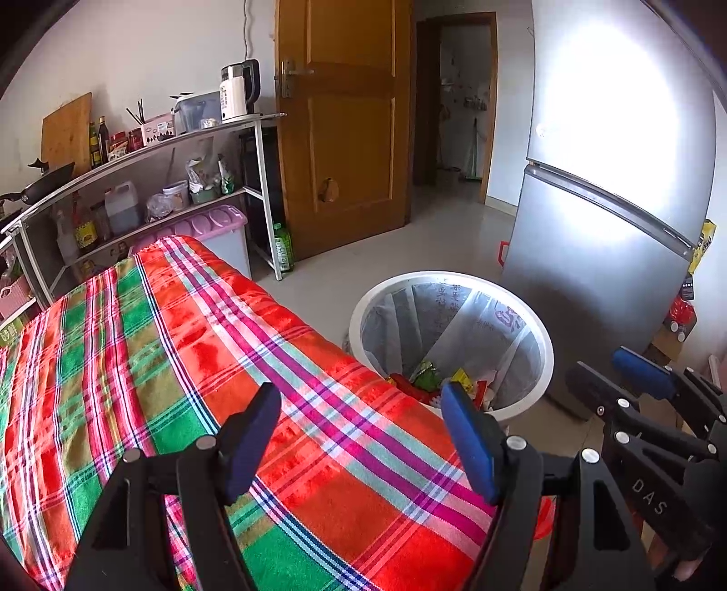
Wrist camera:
1. ok so the point at x=335, y=254 and the point at x=440, y=468, which one is further away from the camera in this shot
Reply in plain English.
It's the point at x=335, y=254.
2. ok so the point at x=185, y=374 and the point at x=327, y=298, which one is further away from the camera in this shot
Reply in plain English.
It's the point at x=327, y=298.
3. ok so the point at x=408, y=186 and the point at x=399, y=112, which one is further away from the camera in this shot
Reply in plain English.
It's the point at x=408, y=186.
